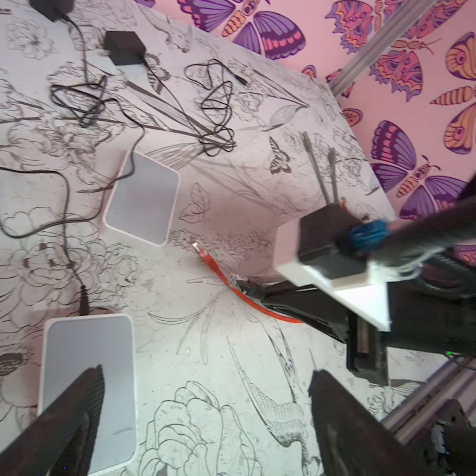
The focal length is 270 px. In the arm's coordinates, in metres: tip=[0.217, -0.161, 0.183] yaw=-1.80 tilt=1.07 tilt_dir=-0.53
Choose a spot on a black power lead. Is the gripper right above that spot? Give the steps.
Black power lead: pixel (84, 301)
Where the gripper would land: (105, 395)
Error right in the picture ≈ -0.032 m
Error up in the picture ≈ 0.068 m
Picture right, in the arm's axes = (cos(yaw), sin(yaw)) = (cos(-1.80), sin(-1.80)) = (-0.227, -0.974)
Picture up, in the arm's axes = (-sin(yaw), cos(yaw)) = (0.974, -0.227)
Move = error right × picture right + error up × picture up = -0.032 × (-0.227, -0.974) + 0.068 × (0.974, -0.227) = (0.073, 0.016) m
Goal = tip + move = (0.217, -0.161) + (0.073, 0.016) = (0.290, -0.145) m
Distance to move = √(0.073² + 0.016²) = 0.075 m
Lined up (within 0.02 m)? 0.075 ≥ 0.02, so no
